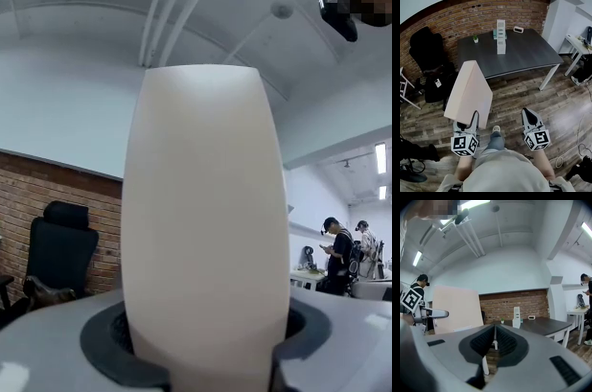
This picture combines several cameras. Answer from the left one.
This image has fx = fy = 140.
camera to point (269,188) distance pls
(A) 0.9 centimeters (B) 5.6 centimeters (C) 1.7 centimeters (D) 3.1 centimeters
B
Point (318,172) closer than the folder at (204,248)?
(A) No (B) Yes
A
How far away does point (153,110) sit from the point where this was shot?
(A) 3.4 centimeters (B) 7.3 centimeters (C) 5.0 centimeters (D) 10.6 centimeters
B
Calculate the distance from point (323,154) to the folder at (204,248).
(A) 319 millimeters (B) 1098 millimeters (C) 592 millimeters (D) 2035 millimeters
D
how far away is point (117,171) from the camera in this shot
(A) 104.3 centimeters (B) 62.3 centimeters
A
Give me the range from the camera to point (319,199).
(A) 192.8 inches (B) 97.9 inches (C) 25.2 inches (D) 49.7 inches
B
